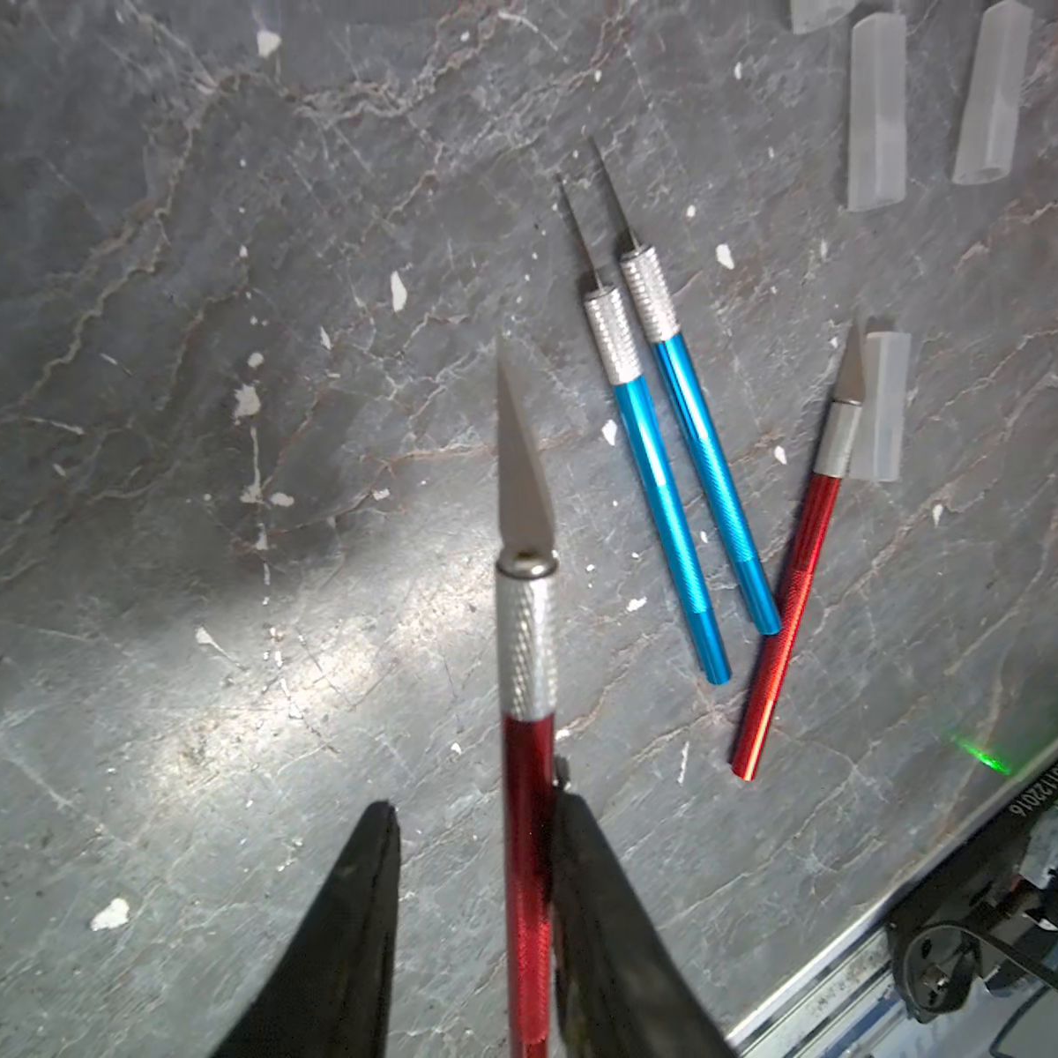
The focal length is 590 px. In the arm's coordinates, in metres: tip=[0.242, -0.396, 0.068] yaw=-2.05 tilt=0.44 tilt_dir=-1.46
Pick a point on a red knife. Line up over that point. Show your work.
Red knife: pixel (525, 870)
Spot straight below the gripper: (474, 841)
Error right in the image ~ 0.003 m
Error up in the image ~ 0.006 m (measured parallel to the ground, though from here the point appears below the landing spot)
Image right, in the arm's axes = (cos(yaw), sin(yaw)) = (cos(-2.05), sin(-2.05)) = (-0.461, -0.887)
Image up, in the arm's axes = (-sin(yaw), cos(yaw)) = (0.887, -0.461)
Move = error right * image right + error up * image up = 0.003 * (-0.461, -0.887) + 0.006 * (0.887, -0.461) = (0.004, -0.005) m
Goal = tip + move = (0.242, -0.396) + (0.004, -0.005) = (0.246, -0.401) m
Length of the move = sqrt(0.004**2 + (-0.005)**2) = 0.006 m
Lined up before the move (within 0.02 m)? 0.006 < 0.02, so yes
